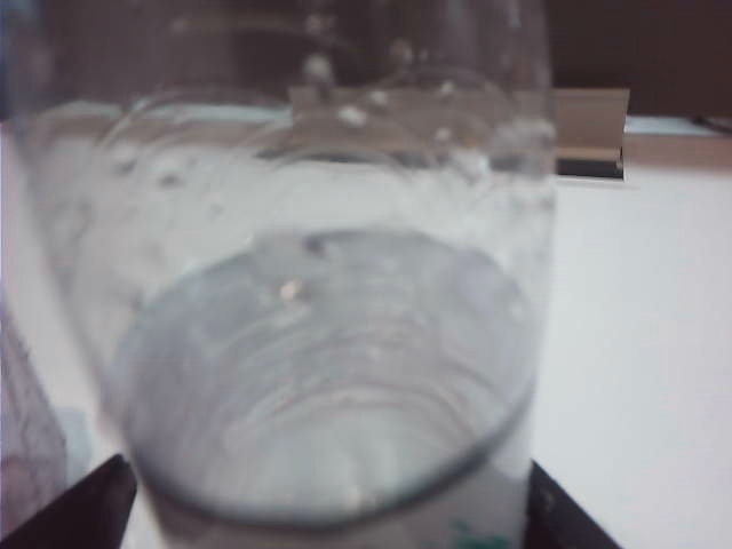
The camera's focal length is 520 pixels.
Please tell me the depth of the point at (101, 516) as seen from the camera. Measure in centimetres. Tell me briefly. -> In this image, the depth of the point at (101, 516) is roughly 8.4 centimetres.
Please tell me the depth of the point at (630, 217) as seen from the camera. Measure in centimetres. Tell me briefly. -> In this image, the depth of the point at (630, 217) is roughly 38.7 centimetres.
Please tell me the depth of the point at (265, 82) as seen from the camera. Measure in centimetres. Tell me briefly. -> In this image, the depth of the point at (265, 82) is roughly 45.5 centimetres.
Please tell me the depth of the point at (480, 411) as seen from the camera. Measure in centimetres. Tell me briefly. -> In this image, the depth of the point at (480, 411) is roughly 23.2 centimetres.
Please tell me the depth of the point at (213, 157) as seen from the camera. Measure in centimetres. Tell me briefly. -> In this image, the depth of the point at (213, 157) is roughly 42.5 centimetres.
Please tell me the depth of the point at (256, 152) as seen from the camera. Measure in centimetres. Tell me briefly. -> In this image, the depth of the point at (256, 152) is roughly 43.0 centimetres.
